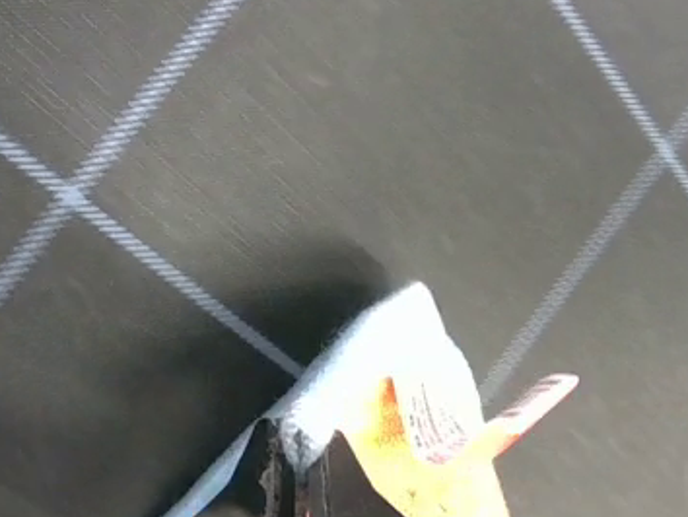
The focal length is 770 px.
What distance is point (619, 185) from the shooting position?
20.1 centimetres

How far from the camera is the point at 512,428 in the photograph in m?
0.155

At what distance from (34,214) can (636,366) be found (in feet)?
0.535

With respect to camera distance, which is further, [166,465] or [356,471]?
[166,465]

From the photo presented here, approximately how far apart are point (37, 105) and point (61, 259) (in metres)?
0.028

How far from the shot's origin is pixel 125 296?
150 millimetres

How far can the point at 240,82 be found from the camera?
0.505 ft

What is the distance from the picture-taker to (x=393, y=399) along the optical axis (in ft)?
0.506

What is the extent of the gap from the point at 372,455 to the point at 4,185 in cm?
8.8

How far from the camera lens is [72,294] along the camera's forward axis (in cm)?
14.6

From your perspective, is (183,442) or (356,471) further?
(183,442)

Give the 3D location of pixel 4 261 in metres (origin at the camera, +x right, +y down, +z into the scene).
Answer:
(-0.063, 0.001, 0.140)

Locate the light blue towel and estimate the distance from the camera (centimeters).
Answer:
(385, 350), 14.9 centimeters

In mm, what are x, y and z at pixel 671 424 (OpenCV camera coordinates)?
(98, 50, 227)

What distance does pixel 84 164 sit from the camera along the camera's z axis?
14.3 cm

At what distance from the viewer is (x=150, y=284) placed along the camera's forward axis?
0.152 metres

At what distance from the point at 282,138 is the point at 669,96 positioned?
0.350ft

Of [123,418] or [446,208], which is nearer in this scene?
[123,418]
